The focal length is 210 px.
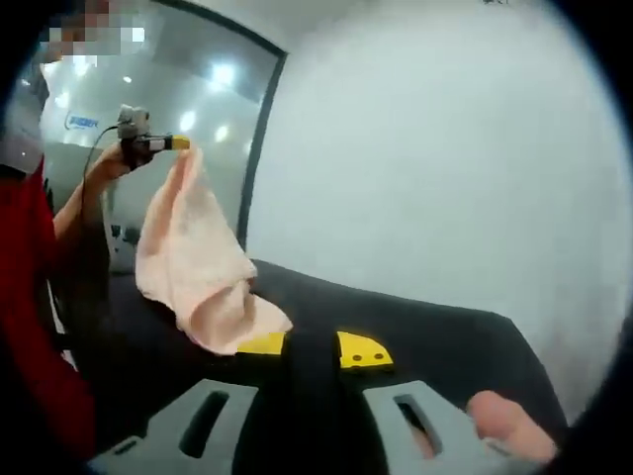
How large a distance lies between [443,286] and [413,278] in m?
0.098

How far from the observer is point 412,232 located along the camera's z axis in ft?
1.926

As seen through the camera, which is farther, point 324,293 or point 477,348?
point 324,293

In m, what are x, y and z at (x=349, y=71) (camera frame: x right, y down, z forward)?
(0.172, -0.828, 0.789)

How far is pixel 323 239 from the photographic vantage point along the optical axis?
2.661 ft

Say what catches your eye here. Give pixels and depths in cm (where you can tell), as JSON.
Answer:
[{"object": "pale pink towel", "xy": [198, 267]}, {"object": "black table", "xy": [435, 327], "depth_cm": 31.3}]

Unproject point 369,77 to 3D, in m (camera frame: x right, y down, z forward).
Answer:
(0.245, -0.722, 0.715)

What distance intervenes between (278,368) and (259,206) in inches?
43.87

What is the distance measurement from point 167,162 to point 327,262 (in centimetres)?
93.3

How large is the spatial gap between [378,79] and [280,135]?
2.047ft

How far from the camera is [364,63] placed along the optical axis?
2.412 ft

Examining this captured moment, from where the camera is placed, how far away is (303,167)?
0.927 m

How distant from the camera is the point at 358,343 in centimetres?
9.3

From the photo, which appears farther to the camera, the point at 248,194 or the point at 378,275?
the point at 248,194

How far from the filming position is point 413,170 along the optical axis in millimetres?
594

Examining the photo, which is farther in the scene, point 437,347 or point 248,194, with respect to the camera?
point 248,194

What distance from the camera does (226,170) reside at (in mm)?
1096

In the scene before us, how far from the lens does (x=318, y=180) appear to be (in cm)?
85.4
